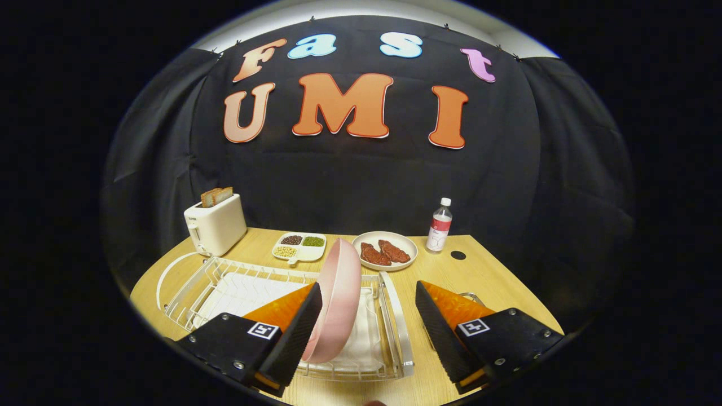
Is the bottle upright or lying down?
Standing upright

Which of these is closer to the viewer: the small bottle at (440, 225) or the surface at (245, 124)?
small bottle at (440, 225)

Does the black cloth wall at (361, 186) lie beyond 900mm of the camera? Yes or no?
No

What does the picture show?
A two-jawed gripper is over a wooden table with a dish rack holding a pink dish, a toaster with bread, plates of food and a bottle, in front of a black cloth with colorful letters.

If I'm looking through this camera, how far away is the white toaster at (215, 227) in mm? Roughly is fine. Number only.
375

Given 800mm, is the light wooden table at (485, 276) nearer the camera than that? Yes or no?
Yes

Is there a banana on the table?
No, there is no banana on the table.

